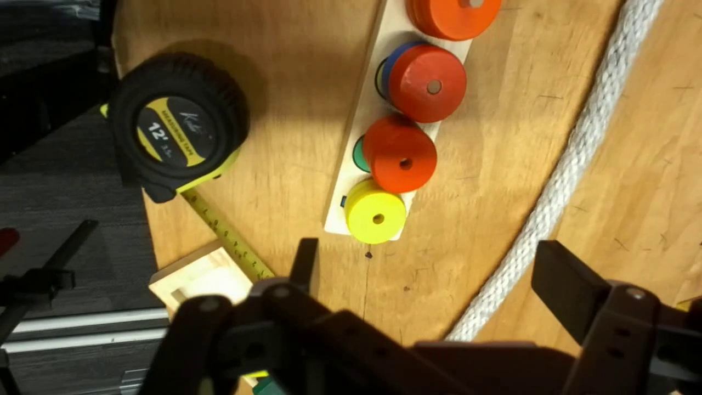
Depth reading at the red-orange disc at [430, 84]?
The z-distance from the camera to the red-orange disc at [430, 84] is 0.203 m.
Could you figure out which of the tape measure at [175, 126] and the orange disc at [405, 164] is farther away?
Comparing the tape measure at [175, 126] with the orange disc at [405, 164], the object at greater depth is the orange disc.
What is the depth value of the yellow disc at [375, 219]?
Relative to the camera, the yellow disc at [375, 219] sits at a depth of 0.250 m.
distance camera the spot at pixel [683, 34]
The distance from the camera to the spot at pixel [683, 34] is 0.262 m.
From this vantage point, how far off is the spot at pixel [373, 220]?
The distance from the camera to the spot at pixel [373, 220] is 0.250 m.
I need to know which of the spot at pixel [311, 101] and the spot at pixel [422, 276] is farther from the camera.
Between the spot at pixel [311, 101] and the spot at pixel [422, 276], the greater distance from the camera belongs to the spot at pixel [422, 276].
